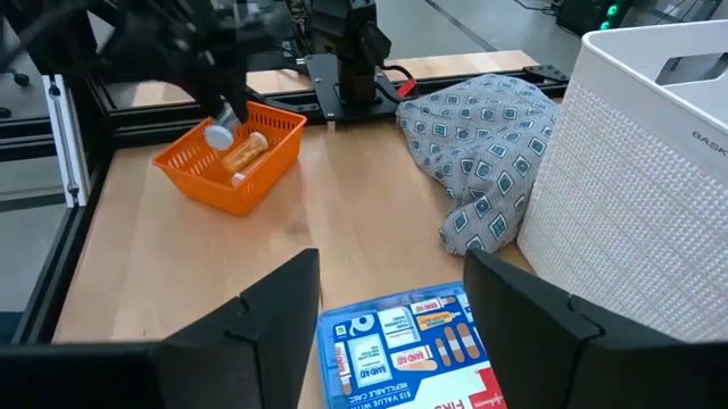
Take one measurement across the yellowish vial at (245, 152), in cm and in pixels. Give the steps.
Real span ≈ 6.5 cm
Edges: (227, 169), (264, 136)
Span in the image = sqrt((264 - 227)^2 + (169 - 136)^2) = 50 px
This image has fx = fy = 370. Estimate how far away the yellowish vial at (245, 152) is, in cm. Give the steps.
Depth = focal length * real span / span in the image = 370 * 6.5 / 50 = 48.1 cm
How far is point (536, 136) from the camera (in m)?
0.380
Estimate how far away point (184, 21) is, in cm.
29.7
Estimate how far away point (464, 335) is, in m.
0.286
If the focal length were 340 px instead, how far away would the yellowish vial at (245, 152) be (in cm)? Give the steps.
Depth = focal length * real span / span in the image = 340 * 6.5 / 50 = 44.2 cm
